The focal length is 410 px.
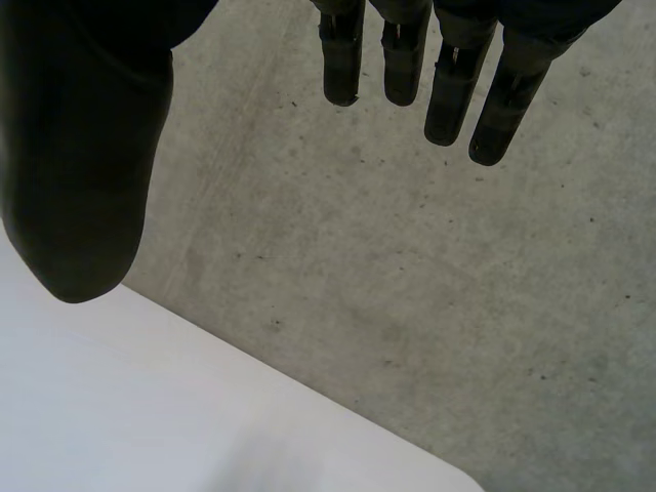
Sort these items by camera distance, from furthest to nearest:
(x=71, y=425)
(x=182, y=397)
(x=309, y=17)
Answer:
(x=309, y=17)
(x=182, y=397)
(x=71, y=425)

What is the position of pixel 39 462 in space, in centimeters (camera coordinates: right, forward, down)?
(-25.2, 35.4, 19.5)

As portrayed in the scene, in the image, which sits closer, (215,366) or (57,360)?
(57,360)

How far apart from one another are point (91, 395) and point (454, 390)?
53.9 cm

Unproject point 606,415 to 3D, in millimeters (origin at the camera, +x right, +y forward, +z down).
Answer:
(457, 648, 281)

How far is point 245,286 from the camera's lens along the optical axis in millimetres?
714

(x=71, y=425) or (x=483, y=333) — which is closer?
(x=71, y=425)

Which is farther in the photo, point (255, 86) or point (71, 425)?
point (255, 86)

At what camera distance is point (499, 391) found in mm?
669

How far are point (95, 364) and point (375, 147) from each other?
0.507m

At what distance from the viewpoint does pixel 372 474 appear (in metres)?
0.567

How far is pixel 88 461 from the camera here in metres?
0.377

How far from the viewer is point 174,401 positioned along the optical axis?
0.514 meters

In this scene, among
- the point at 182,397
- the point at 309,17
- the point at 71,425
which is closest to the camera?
the point at 71,425

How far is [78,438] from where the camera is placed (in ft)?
1.297

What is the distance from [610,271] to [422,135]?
0.361 meters

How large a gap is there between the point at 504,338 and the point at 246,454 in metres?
0.438

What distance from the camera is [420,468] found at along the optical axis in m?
0.637

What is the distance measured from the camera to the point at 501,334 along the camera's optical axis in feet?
2.161

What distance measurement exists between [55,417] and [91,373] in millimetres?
87

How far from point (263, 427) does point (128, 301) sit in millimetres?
331

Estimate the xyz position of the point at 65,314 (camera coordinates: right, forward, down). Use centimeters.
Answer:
(-37.4, 57.7, 10.3)

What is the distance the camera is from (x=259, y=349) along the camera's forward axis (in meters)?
0.722
